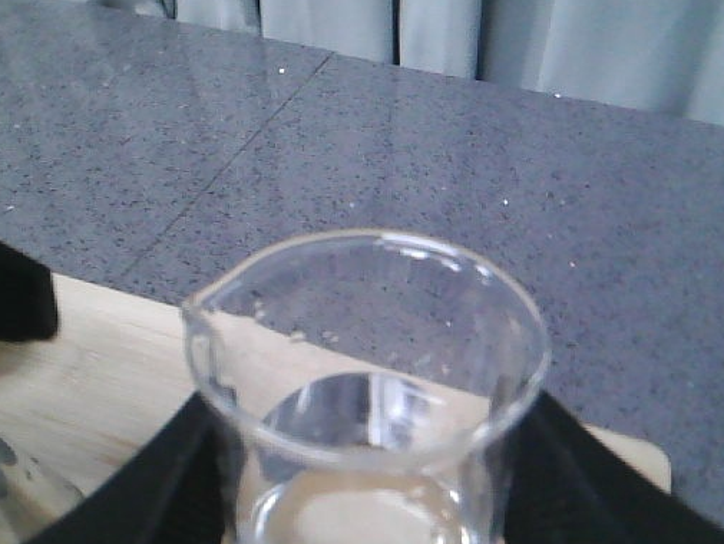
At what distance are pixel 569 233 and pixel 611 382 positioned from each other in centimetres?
10.9

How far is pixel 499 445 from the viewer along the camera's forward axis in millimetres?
97

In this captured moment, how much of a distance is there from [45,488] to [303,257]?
0.12 m

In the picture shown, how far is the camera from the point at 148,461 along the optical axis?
91 millimetres

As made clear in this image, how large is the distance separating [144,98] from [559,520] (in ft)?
1.58

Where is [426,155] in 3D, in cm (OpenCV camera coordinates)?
(4.3, -7.7, 46.2)

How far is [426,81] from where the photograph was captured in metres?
0.54

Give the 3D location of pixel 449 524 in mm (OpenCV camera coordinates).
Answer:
(13, 36, 103)

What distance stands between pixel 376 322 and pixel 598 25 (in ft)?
1.42

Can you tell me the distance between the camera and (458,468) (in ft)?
0.32

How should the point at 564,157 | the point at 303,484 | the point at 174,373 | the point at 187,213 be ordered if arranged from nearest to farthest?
the point at 303,484, the point at 174,373, the point at 187,213, the point at 564,157

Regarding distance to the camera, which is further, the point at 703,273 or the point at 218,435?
the point at 703,273

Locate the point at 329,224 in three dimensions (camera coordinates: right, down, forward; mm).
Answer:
(-19, -28, 407)

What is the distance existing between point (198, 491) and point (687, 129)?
48.7 cm

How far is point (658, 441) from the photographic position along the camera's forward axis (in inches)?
11.95

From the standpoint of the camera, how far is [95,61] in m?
0.55

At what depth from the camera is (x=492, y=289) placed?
311mm

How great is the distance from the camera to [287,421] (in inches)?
4.97

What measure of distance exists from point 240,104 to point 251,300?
0.42 metres

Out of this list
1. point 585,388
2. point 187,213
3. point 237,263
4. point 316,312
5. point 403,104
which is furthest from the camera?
point 403,104

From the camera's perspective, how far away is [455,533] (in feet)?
0.34

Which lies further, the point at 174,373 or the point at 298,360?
the point at 174,373

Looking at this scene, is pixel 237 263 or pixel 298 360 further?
pixel 237 263
